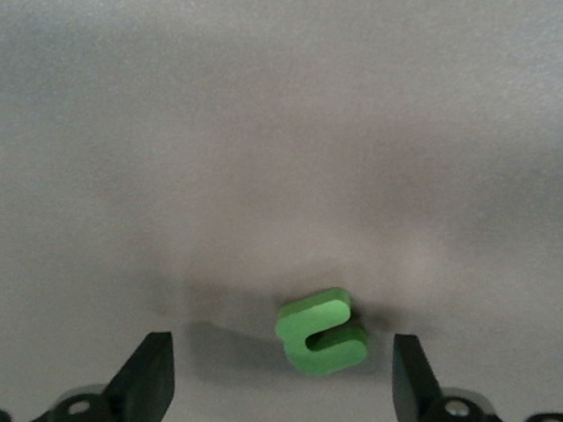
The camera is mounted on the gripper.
> Depth estimate for the small green letter, please.
6.2 inches.
> Quick check: the small green letter wider than 2 inches? Return a boolean.
False
